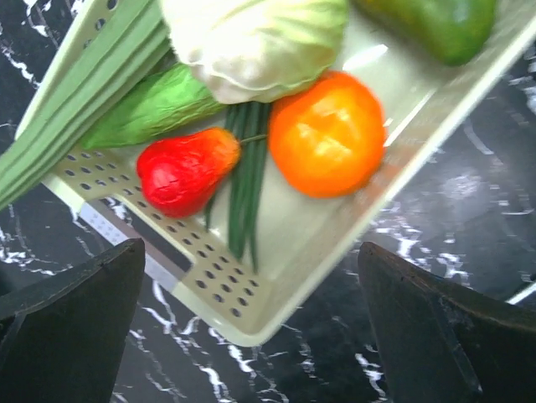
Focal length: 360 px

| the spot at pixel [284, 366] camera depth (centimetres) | 31.2 |
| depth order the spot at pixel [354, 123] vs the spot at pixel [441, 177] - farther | spot at pixel [441, 177] |
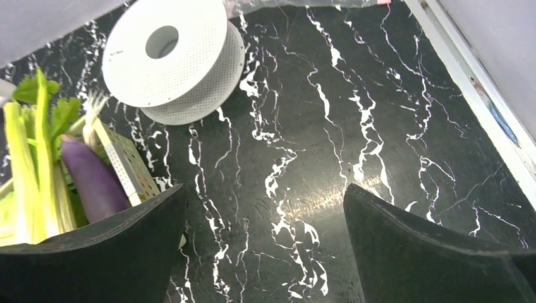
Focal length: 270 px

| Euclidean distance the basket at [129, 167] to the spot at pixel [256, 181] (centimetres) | 15.9 |
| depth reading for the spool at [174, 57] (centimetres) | 36.3 |
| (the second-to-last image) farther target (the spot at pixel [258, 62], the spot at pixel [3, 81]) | spot at pixel [3, 81] |
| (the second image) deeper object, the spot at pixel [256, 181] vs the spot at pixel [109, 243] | spot at pixel [256, 181] |
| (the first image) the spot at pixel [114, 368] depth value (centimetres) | 11.7 |
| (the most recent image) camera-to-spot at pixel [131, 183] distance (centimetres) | 30.6 |
